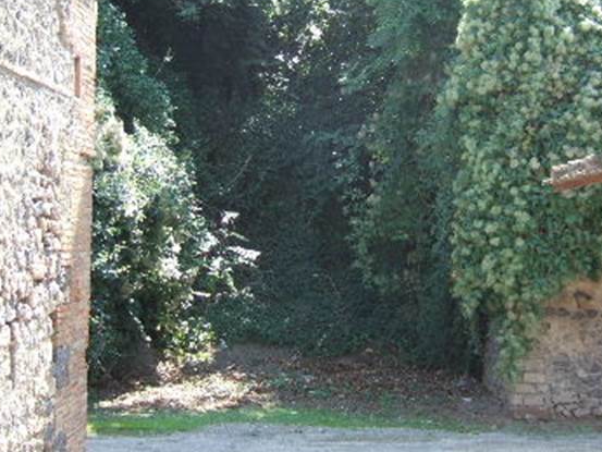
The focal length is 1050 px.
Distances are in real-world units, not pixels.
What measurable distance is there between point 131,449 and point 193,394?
14.2 feet

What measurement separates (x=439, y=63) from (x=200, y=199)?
5.34 meters

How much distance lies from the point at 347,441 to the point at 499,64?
5.32m

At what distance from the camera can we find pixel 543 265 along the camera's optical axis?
13644mm

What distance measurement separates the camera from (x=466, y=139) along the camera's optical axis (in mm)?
14201

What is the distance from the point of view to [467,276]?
14185 mm

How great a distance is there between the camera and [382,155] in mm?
17387

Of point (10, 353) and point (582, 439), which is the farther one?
point (582, 439)

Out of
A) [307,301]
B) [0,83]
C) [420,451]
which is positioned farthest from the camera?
[307,301]

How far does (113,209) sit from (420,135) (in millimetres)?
4802

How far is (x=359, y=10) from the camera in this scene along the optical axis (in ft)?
69.9

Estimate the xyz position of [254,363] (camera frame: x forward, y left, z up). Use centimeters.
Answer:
(1764, 78, -228)

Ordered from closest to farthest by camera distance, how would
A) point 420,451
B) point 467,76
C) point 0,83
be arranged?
point 0,83 → point 420,451 → point 467,76

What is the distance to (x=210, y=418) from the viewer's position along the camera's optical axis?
14.2 meters

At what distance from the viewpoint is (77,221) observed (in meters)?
7.80

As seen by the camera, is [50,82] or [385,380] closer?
[50,82]

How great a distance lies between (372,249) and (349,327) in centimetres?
145

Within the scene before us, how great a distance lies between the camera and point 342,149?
20.0m

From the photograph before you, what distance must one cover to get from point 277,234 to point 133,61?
180 inches

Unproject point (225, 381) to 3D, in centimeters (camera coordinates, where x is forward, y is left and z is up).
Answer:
(1669, 118, -245)

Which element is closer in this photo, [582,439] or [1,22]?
[1,22]

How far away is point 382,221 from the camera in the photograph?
17.4 m

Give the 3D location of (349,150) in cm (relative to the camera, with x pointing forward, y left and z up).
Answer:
(1966, -92, 141)
